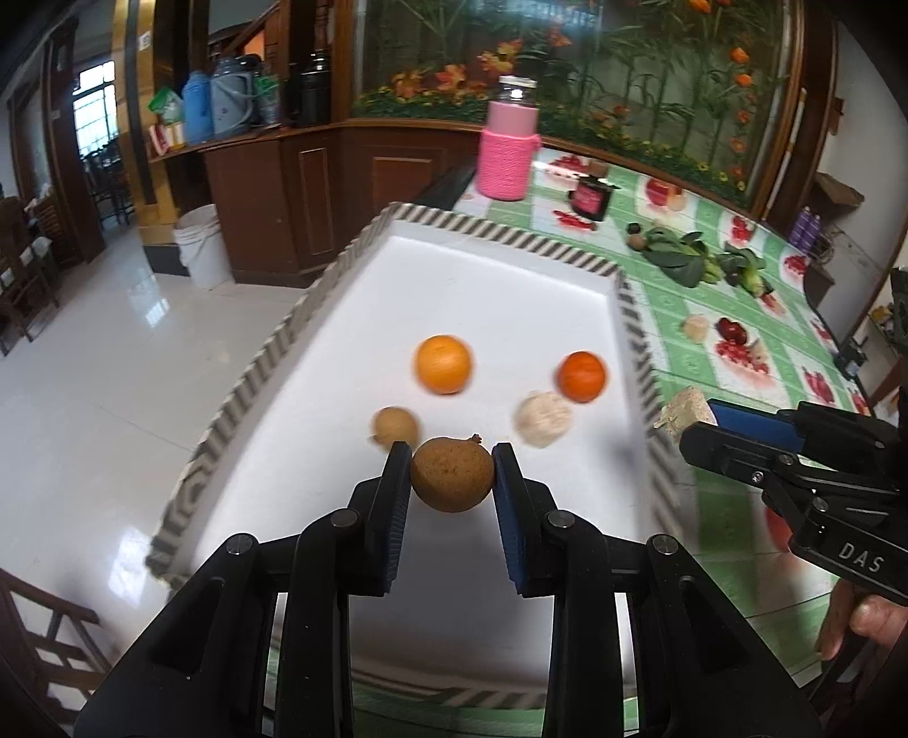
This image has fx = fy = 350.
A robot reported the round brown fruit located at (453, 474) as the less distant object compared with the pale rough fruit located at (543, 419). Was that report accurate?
yes
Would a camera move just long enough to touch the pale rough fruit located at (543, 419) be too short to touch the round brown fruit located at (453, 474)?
no
